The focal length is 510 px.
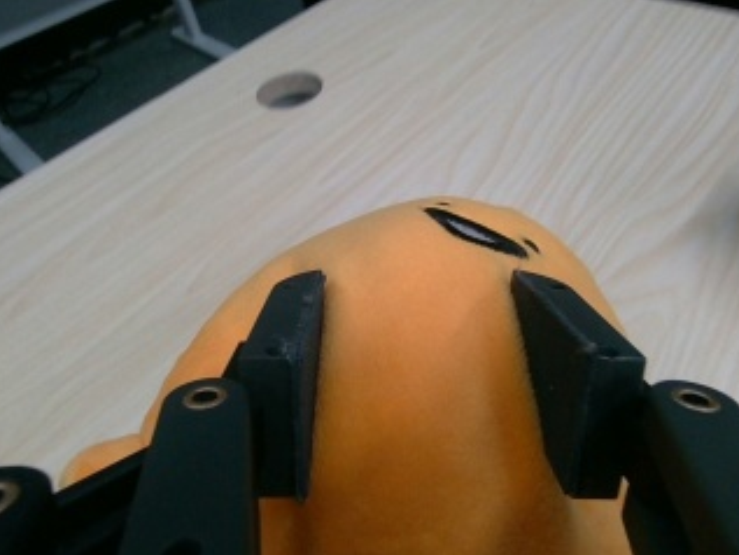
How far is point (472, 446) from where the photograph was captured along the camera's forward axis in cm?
8.8

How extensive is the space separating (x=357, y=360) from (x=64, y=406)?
197mm

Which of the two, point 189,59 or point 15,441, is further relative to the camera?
point 189,59

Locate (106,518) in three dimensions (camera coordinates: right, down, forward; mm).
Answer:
(-33, 30, 64)

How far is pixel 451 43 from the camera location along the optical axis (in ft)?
1.27

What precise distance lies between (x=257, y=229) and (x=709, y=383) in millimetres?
228

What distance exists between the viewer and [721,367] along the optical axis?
20.4 cm

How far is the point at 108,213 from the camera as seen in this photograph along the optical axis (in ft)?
1.02

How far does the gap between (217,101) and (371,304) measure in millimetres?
328

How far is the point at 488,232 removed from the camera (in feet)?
0.41

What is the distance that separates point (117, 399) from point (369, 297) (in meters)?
0.18

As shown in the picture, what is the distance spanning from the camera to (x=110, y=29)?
2019mm

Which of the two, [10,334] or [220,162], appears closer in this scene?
[10,334]

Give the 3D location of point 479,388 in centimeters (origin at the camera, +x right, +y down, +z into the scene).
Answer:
(2.0, 2.0, 9.1)

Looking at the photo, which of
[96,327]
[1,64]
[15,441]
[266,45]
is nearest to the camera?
[15,441]

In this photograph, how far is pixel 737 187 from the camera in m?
0.26

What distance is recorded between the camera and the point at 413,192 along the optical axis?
289 mm

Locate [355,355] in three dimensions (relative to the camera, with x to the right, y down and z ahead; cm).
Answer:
(-0.3, 1.5, 9.5)

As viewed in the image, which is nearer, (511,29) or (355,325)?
(355,325)

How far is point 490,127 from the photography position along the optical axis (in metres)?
0.32

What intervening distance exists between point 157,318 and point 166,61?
6.338 ft

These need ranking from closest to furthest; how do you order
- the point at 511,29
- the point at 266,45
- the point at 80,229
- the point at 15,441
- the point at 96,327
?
the point at 15,441 → the point at 96,327 → the point at 80,229 → the point at 511,29 → the point at 266,45

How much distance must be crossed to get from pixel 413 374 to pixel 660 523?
0.04m
